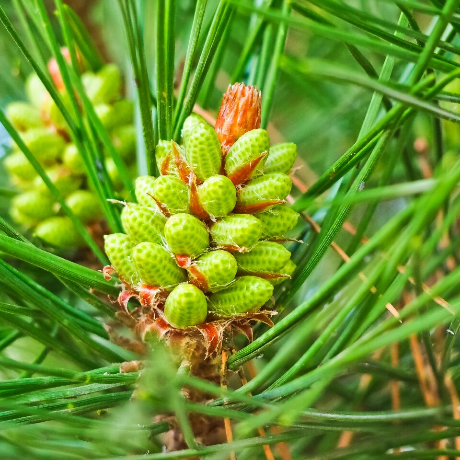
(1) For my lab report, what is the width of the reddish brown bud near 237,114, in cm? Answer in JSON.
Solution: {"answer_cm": 0.8}
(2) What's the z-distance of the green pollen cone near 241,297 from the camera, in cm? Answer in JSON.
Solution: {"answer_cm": 11.1}
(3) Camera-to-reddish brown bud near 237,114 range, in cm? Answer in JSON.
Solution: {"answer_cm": 11.8}
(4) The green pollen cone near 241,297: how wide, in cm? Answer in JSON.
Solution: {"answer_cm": 0.6}
